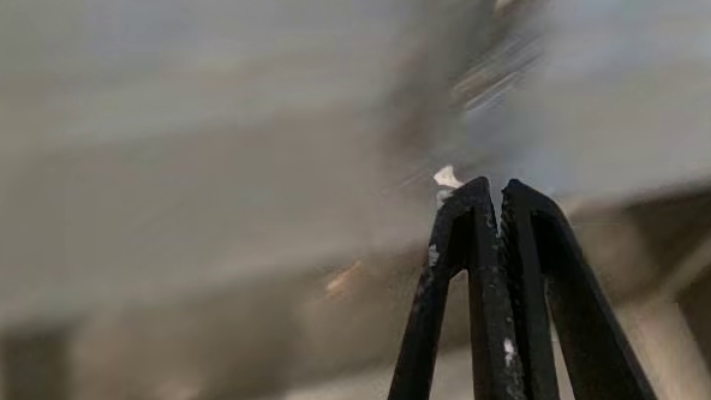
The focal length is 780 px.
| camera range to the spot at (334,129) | 47 centimeters |
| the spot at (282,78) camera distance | 47 centimeters |
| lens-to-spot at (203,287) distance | 42 centimeters |
